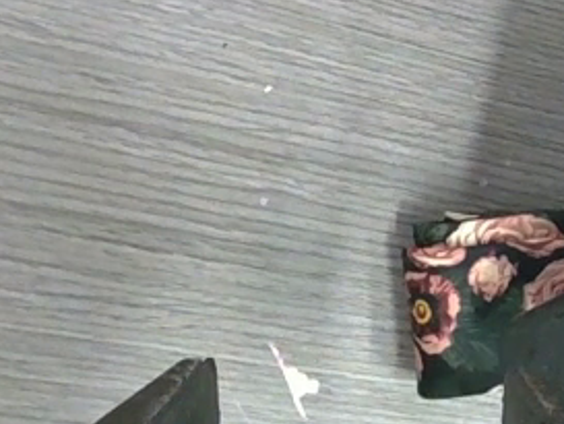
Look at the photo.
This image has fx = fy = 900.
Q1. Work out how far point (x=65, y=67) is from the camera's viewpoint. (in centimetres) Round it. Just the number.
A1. 24

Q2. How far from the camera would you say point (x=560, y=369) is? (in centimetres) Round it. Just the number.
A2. 19

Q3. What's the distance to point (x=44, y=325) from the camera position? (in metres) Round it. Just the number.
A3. 0.24

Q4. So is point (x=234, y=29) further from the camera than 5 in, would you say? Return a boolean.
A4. true

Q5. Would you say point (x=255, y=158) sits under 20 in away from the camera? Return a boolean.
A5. true

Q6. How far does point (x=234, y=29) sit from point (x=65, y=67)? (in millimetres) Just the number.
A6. 45

